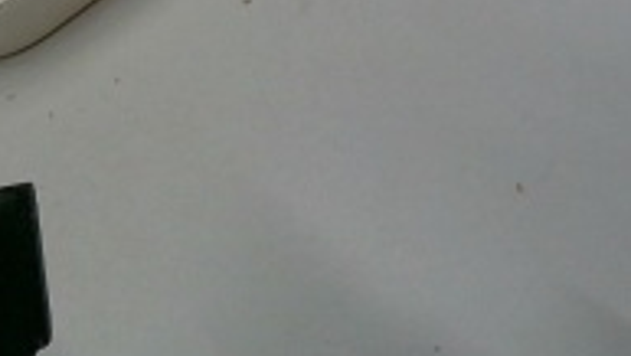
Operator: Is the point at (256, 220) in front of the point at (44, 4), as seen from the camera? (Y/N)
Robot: Y
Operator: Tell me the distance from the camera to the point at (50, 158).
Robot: I'd estimate 0.168 m.
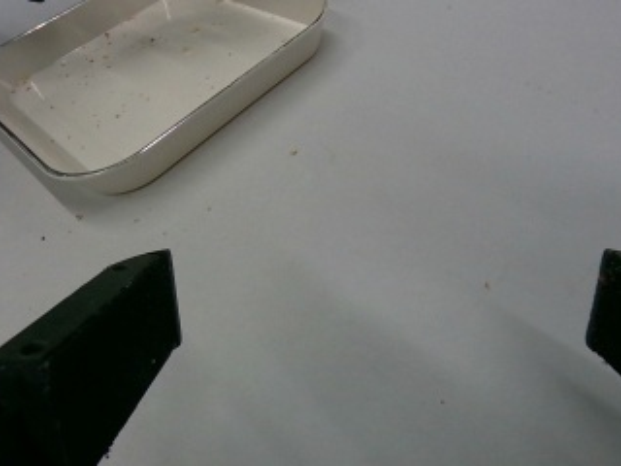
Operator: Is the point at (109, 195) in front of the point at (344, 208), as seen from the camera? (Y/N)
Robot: N
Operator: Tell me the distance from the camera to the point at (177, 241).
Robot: I'd estimate 0.156 m.
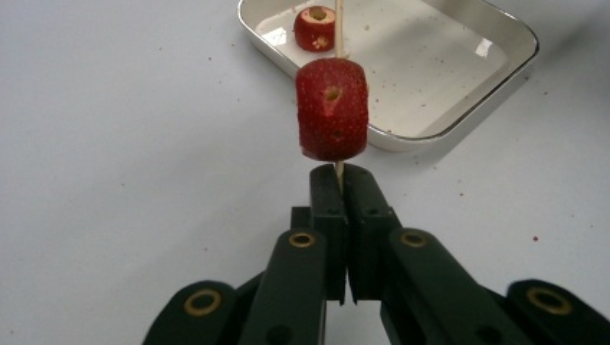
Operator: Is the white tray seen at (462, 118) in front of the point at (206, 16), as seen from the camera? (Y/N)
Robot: Y
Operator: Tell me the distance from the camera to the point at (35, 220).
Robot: I'd estimate 0.130 m.
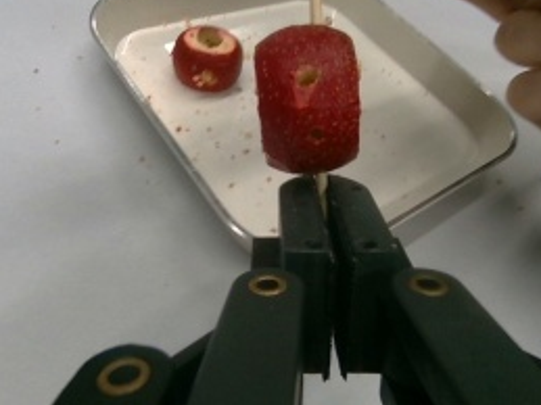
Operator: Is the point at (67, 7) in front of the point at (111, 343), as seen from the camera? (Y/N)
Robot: N
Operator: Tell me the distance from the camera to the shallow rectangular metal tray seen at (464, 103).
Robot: I'd estimate 0.217 m.
